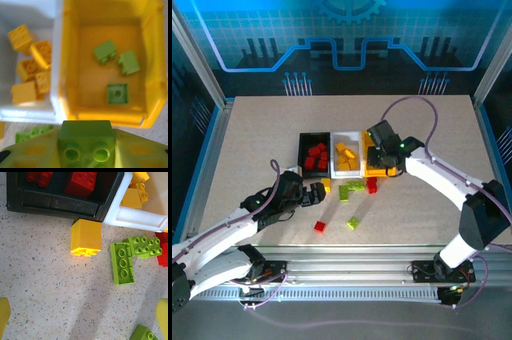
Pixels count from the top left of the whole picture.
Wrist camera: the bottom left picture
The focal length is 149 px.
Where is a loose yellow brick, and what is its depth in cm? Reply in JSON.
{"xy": [86, 238], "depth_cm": 18.7}
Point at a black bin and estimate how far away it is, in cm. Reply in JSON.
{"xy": [53, 201], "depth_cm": 16.9}
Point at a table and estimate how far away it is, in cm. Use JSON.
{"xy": [15, 274], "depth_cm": 17.6}
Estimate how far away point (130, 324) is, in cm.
22.9
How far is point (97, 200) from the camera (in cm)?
20.0
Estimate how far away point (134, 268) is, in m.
0.251
